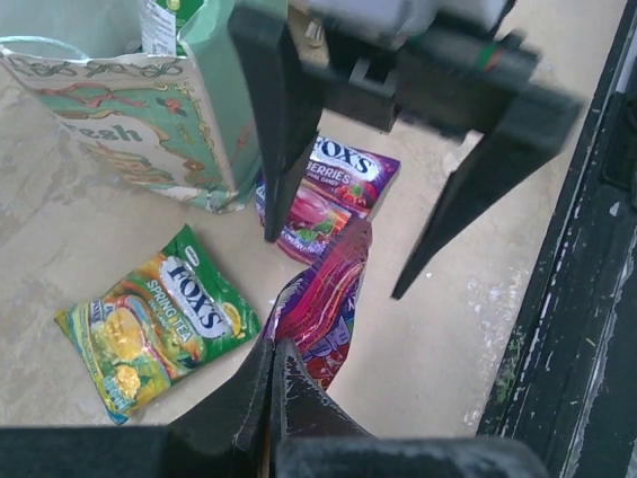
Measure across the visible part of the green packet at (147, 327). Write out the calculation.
Real size ≈ 15.2 cm
Opposite edges: (87, 368), (223, 278)
Size in the image = √((223 − 87)² + (368 − 278)²) = 163 px
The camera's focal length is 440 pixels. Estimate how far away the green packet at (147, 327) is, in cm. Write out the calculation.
Distance = focal length × real size ÷ size in the image = 440 × 15.2 ÷ 163 = 41.0 cm
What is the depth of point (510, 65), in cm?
13.9
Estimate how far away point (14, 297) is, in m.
0.459
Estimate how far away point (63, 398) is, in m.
0.427
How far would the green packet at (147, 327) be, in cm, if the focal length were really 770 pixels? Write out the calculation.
Distance = focal length × real size ÷ size in the image = 770 × 15.2 ÷ 163 = 71.8 cm
